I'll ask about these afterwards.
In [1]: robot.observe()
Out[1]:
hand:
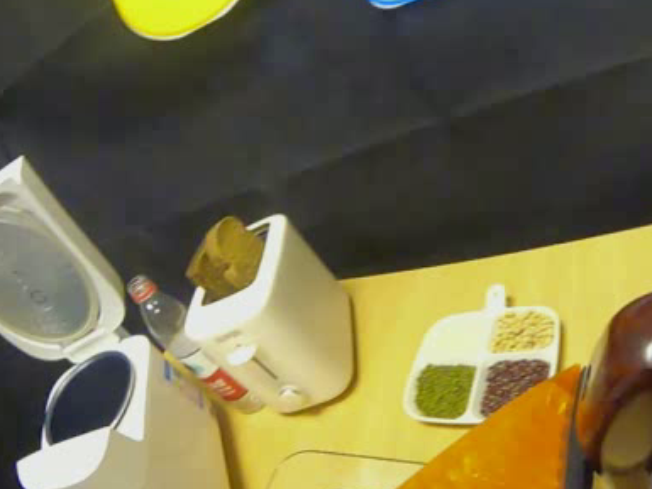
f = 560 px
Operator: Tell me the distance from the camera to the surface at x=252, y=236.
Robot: Looks like 66.2 centimeters.
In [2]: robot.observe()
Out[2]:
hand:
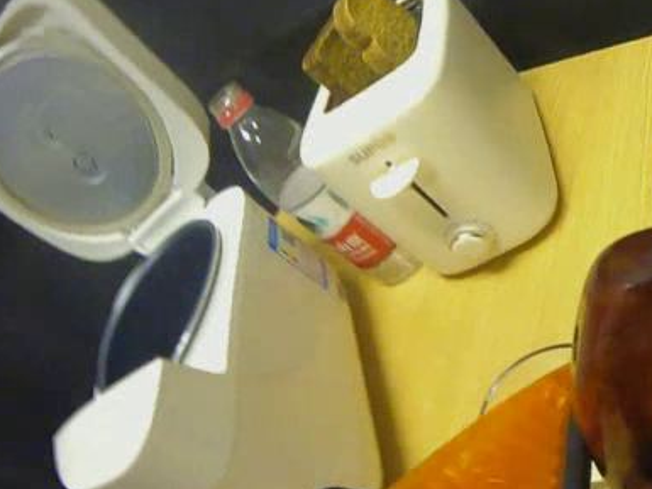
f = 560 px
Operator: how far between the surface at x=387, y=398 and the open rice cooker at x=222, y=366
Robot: roughly 16.4 centimeters
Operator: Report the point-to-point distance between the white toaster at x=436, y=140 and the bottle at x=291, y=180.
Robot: Straight line: 12.8 centimeters.
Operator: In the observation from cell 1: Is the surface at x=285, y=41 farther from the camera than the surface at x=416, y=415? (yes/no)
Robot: Yes
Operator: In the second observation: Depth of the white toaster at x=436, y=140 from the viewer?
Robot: That's 31.4 centimeters.
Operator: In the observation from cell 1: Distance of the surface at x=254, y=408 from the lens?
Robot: I'd say 66.3 centimeters.
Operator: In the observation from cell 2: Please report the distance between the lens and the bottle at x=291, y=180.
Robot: Roughly 40.2 centimeters from the viewpoint.
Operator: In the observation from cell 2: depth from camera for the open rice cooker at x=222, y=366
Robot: Roughly 29.0 centimeters from the viewpoint.
